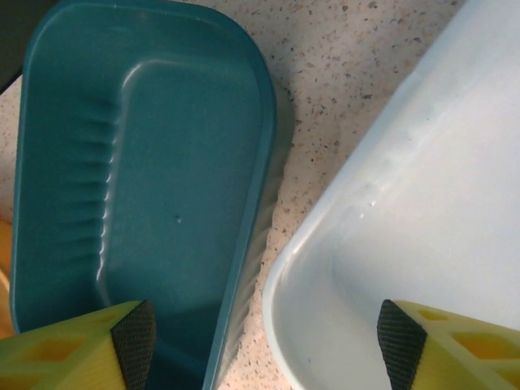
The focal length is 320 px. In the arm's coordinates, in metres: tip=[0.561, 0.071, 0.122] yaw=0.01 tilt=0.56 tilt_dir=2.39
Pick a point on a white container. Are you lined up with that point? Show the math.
White container: at (416, 221)
Going straight down, the gripper lands at: (337, 243)
Gap right in the picture ≈ 0.041 m
Gap up in the picture ≈ 0.015 m
Picture right, in the arm's axes = (cos(yaw), sin(yaw)) = (cos(0.01), sin(0.01)) = (1.000, 0.010)
Picture up, in the arm's axes = (-sin(yaw), cos(yaw)) = (-0.010, 1.000)
Move = gap right × picture right + gap up × picture up = 0.041 × (1.000, 0.010) + 0.015 × (-0.010, 1.000) = (0.041, 0.015) m
Goal = tip + move = (0.561, 0.071) + (0.041, 0.015) = (0.602, 0.086) m
Length of the move = √(0.041² + 0.015²) = 0.044 m
Lined up (within 0.02 m)? 0.044 ≥ 0.02, so no
